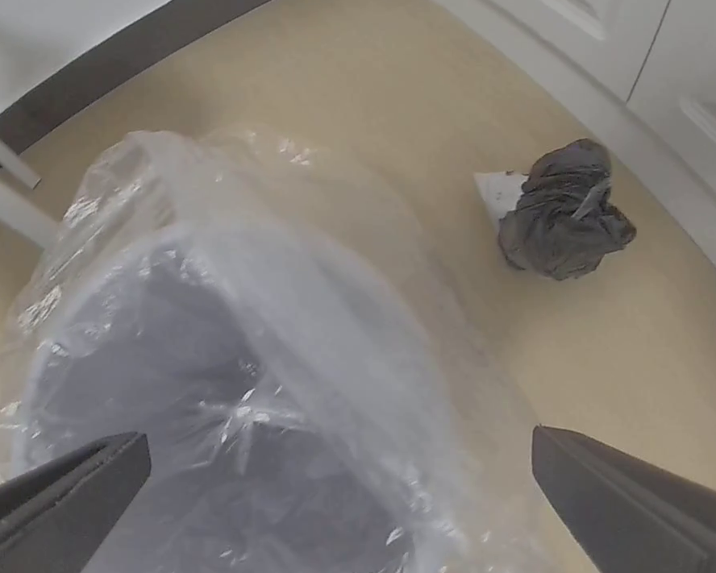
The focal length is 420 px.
In terms of distance from the camera, by what margin does the point at (10, 97) exceed the point at (538, 539)? Reply in plain English. Depth-wise, the point at (10, 97) exceeds the point at (538, 539) by 219 millimeters.
how far away is the point at (103, 69) from the camera in this shot
Reply in plain English. As far as I can tell, the point at (103, 69) is 607 millimeters from the camera.
Would the point at (523, 291) be farther from the viewpoint than the point at (56, 344)? (Y/N) Y
